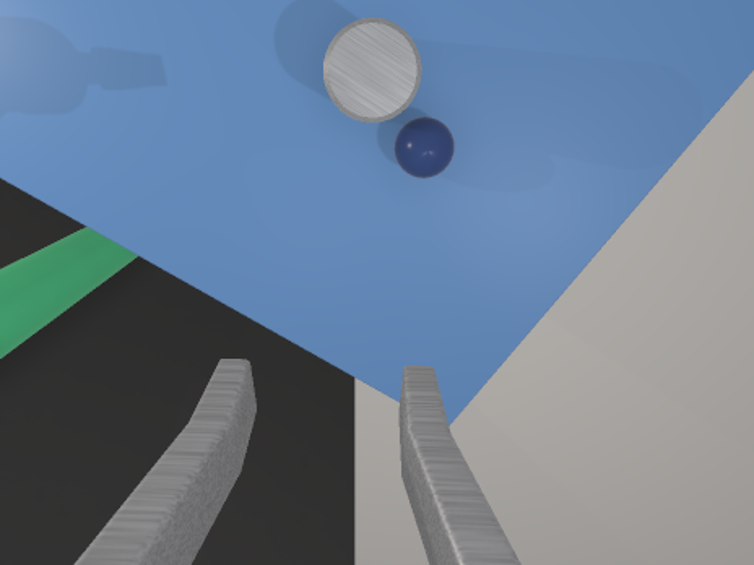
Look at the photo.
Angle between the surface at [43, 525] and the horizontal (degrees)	90
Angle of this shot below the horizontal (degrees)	68
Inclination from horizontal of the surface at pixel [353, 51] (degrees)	0
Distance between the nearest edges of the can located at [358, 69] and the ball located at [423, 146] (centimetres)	1.7
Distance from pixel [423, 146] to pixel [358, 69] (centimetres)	10.1
